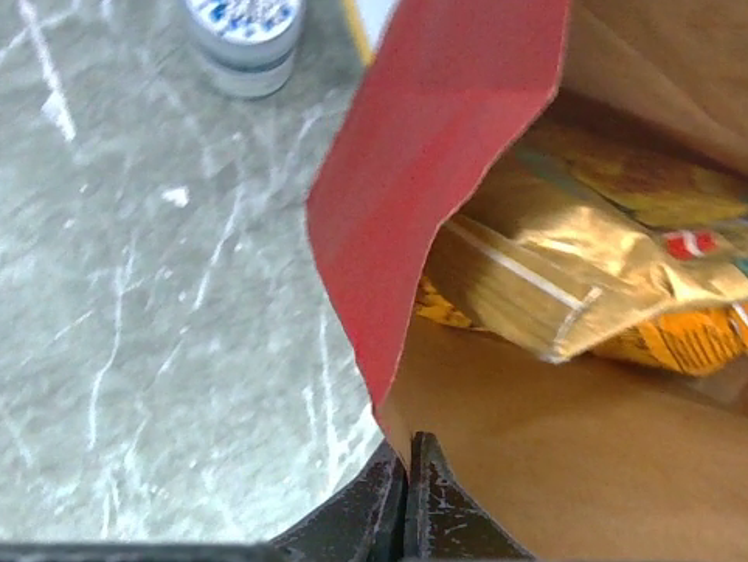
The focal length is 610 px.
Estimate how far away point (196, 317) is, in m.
0.379
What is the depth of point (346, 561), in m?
0.073
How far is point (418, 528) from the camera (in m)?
0.086
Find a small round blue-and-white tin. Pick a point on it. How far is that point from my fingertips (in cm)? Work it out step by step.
Where the fingertips would meet: at (444, 444), depth ≈ 14.9 cm
Small round blue-and-white tin: at (245, 30), depth ≈ 31.7 cm
Ahead = object depth − fingertip depth = 31.7 − 14.9 = 16.8 cm
Right of the fingertips ≈ -10.3 cm
Down from the fingertips ≈ -19.6 cm
Total distance = √(ahead² + right² + down²) = √(16.8² + (-10.3)² + (-19.6)²) = 27.8 cm
